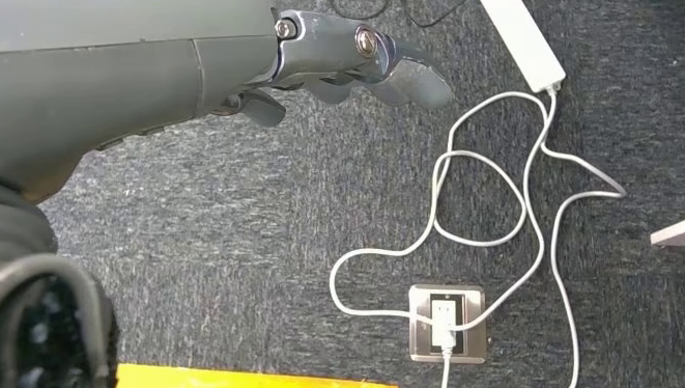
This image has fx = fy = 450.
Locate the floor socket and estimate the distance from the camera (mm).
[451, 317], 739 millimetres
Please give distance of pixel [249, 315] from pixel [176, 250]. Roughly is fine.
~174 millimetres
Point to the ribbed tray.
not in view
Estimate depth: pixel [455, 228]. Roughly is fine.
~780 millimetres
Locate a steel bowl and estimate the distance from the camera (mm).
can't see any steel bowl
